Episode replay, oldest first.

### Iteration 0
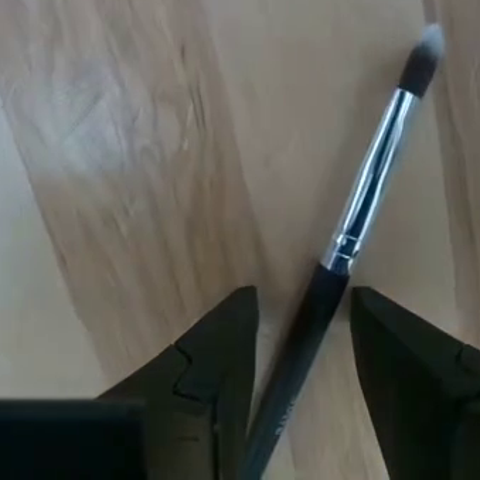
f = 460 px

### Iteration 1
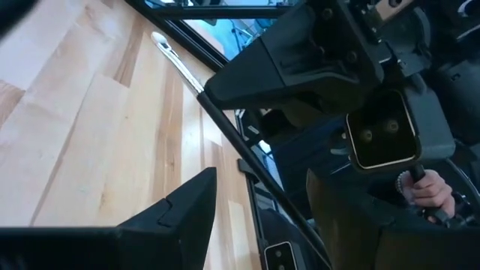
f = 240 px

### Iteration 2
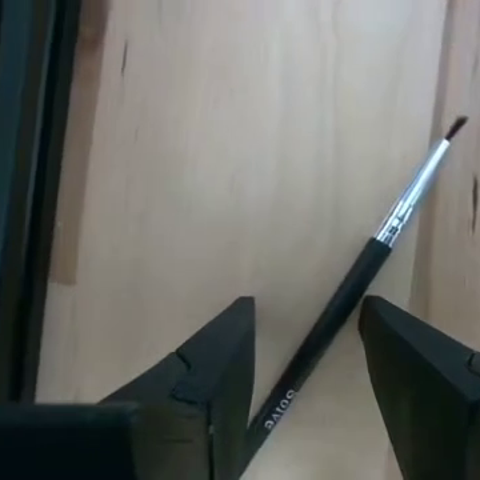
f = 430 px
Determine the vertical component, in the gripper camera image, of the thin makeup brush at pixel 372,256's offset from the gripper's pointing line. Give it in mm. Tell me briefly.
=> Estimate: 19mm up.
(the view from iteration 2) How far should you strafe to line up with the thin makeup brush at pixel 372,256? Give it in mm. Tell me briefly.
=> My estimate is 12mm right.
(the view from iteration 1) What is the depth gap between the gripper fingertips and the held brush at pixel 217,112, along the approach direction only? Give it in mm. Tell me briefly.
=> 10mm from the fingertips.
